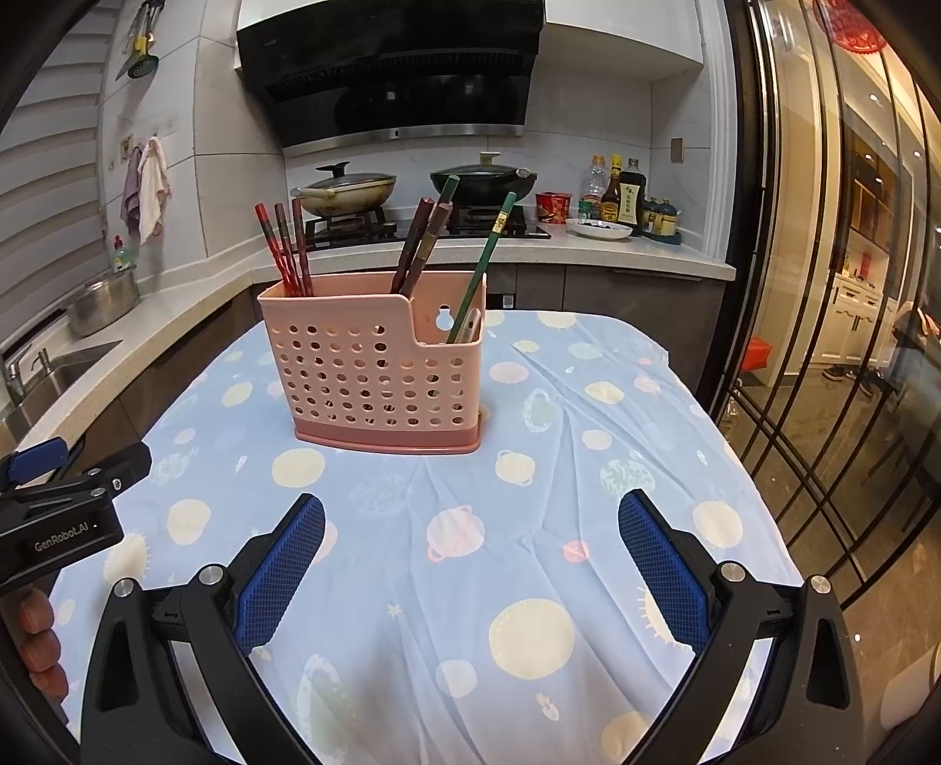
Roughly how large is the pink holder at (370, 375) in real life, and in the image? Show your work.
Physical size: about 15.9 cm
Opposite edges: (369, 272), (371, 451)
Size in the image = sqrt((371 - 369)^2 + (451 - 272)^2) = 179 px
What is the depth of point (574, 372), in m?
0.435
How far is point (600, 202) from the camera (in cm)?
108.9
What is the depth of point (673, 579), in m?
0.070
